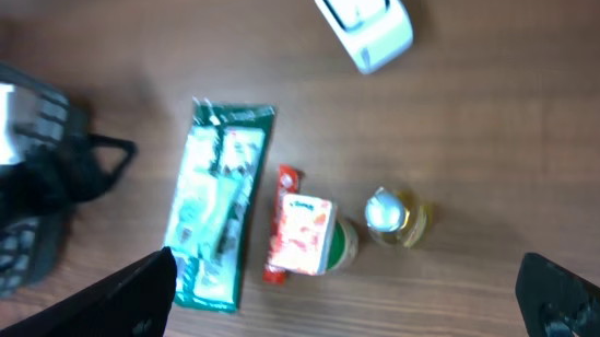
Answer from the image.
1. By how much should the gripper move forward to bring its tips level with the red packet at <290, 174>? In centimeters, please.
35.1 cm in the pointing direction.
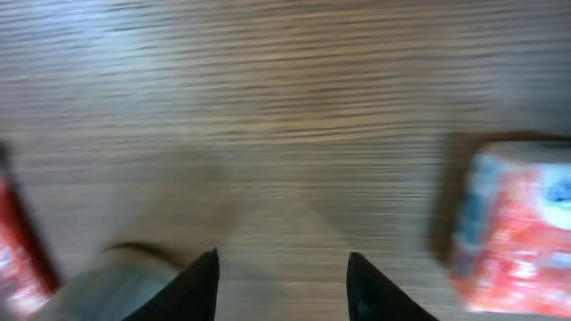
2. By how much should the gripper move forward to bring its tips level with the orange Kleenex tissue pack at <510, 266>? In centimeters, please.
1.5 cm in the pointing direction.
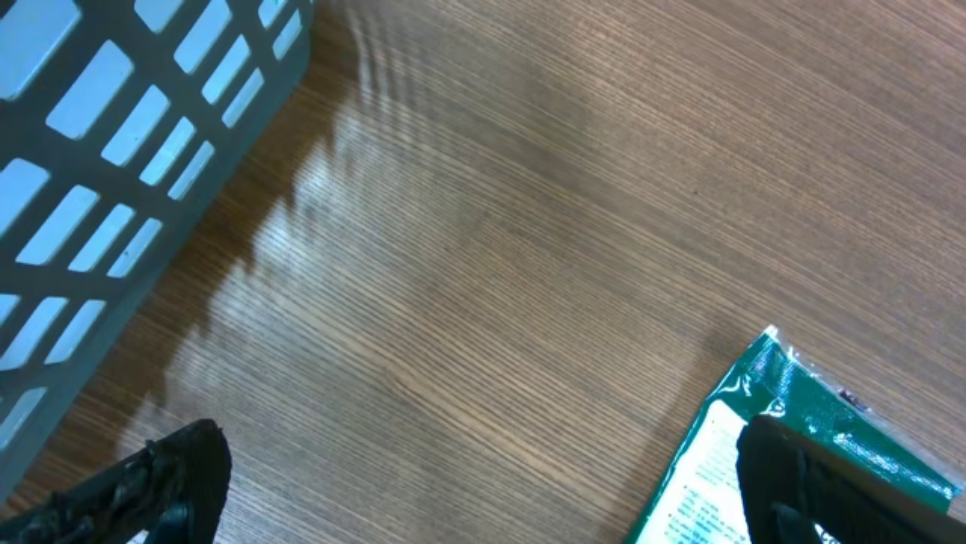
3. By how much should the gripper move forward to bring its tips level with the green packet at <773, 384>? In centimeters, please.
12.8 cm in the pointing direction.
